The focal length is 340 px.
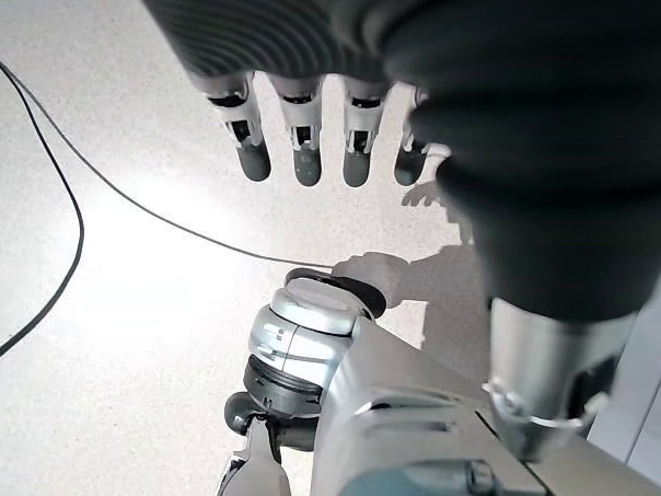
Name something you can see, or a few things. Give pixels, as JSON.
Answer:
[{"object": "cable", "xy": [81, 228]}]

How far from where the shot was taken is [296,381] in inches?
10.48

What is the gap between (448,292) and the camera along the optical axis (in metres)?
0.66

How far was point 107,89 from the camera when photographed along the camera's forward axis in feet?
1.80

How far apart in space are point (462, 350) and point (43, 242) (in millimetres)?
752

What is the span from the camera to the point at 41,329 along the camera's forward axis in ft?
1.75

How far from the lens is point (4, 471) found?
525 millimetres

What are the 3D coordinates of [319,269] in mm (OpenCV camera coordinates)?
(-20, 40, 607)

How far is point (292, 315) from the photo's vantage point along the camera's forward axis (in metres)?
0.28

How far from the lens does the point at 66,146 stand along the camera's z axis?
541 millimetres

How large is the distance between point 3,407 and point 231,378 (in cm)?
36.5

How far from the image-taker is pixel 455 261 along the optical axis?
65.9 centimetres

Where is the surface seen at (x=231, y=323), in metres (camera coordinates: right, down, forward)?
(-0.171, 0.131, 0.570)

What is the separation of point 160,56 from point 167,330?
0.43 m

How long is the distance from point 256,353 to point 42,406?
1.692 feet
